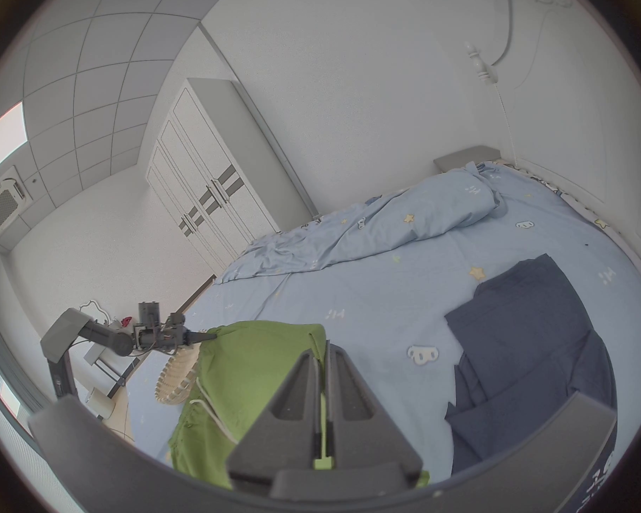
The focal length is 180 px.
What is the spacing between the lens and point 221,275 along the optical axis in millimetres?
1238

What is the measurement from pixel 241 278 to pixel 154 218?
208.2 cm

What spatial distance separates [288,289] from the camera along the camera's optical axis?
65.2 centimetres

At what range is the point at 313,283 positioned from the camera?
0.607 meters

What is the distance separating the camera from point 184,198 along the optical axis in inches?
63.41

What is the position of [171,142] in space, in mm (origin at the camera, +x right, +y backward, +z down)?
(-1392, -1221, -1065)

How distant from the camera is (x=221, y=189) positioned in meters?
1.372

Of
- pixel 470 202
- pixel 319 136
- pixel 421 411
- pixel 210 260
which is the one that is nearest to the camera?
pixel 421 411

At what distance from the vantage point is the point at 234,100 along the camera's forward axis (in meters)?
1.201

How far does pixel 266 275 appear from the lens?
33.86 inches

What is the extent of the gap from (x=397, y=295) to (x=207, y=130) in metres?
1.612

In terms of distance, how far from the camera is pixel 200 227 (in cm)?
179.6

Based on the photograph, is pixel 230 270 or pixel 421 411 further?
pixel 230 270

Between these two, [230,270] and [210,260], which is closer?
[230,270]

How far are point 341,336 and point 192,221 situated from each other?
2154 mm

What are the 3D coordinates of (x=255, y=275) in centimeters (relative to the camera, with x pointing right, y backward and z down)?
(-34.3, -92.2, 9.8)

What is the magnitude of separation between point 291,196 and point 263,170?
0.356 m

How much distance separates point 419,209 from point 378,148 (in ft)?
3.297

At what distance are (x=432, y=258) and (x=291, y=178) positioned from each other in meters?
1.545

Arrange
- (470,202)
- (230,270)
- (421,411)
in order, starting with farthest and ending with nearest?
(230,270)
(470,202)
(421,411)

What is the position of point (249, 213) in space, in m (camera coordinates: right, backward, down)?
(-0.593, -1.433, -0.354)

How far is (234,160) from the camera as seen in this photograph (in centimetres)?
117.0

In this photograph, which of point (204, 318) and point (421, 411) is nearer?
point (421, 411)
